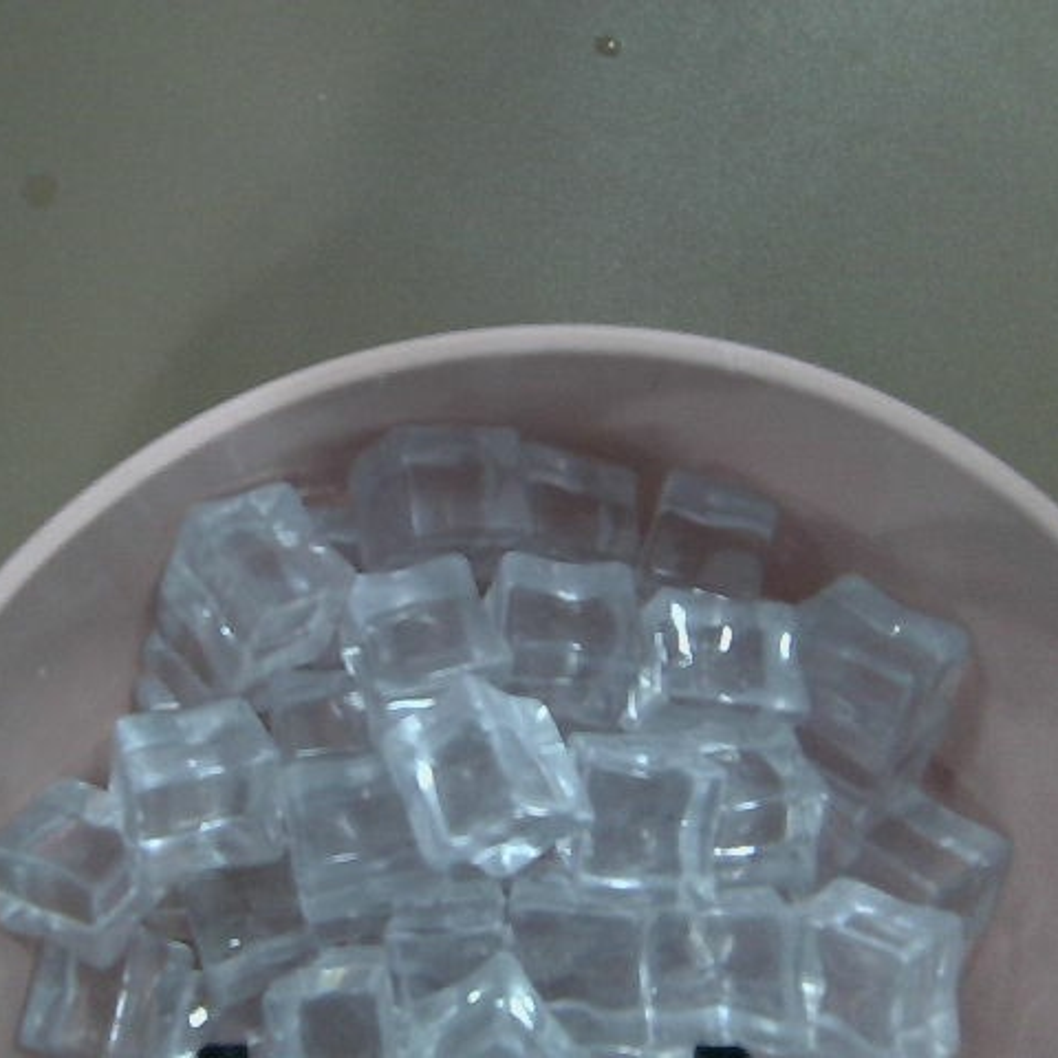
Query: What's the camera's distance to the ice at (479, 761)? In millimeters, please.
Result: approximately 163 millimeters
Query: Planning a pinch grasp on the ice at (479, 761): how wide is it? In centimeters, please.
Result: approximately 2.7 centimeters
